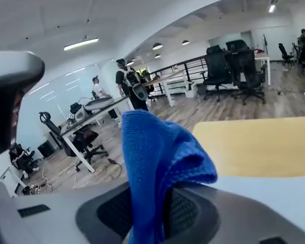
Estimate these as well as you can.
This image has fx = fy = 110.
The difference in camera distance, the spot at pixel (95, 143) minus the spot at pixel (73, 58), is -105 cm.
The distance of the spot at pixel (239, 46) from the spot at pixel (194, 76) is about 206 cm.
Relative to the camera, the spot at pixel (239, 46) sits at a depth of 111 cm.
